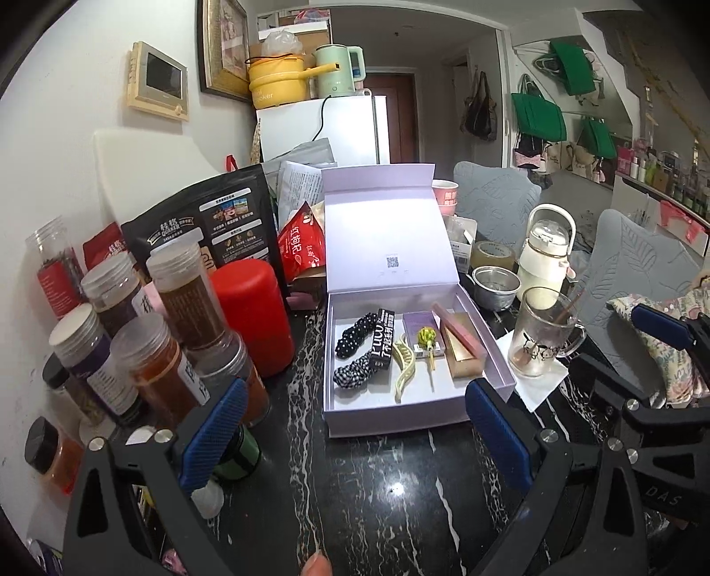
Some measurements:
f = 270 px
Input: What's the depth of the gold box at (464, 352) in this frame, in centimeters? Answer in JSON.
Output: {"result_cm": 33.0}
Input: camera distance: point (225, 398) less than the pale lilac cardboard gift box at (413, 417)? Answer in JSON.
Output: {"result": true}
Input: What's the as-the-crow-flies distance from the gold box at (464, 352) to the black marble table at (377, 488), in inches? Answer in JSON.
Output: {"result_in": 7.8}
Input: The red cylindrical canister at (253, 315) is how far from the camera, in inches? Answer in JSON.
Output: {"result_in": 12.4}
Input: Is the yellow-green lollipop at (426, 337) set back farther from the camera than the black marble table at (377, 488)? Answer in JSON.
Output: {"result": true}
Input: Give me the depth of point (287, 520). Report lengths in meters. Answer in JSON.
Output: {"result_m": 0.207}
